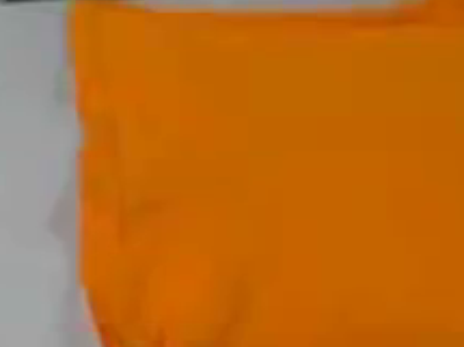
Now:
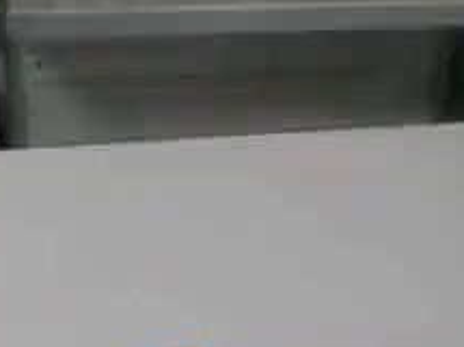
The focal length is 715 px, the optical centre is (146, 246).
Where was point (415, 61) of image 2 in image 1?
out of view
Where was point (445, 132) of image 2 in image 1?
out of view
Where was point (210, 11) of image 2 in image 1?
out of view
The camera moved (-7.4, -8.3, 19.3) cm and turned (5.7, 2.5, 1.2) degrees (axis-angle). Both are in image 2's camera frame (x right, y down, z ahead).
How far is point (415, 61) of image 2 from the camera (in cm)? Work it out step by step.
Match in image 1: out of view, so can't triangulate
Depth by eye ≈ 147.0 cm
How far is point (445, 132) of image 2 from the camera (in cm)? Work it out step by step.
Match in image 1: out of view, so can't triangulate
Depth by eye ≈ 44.3 cm
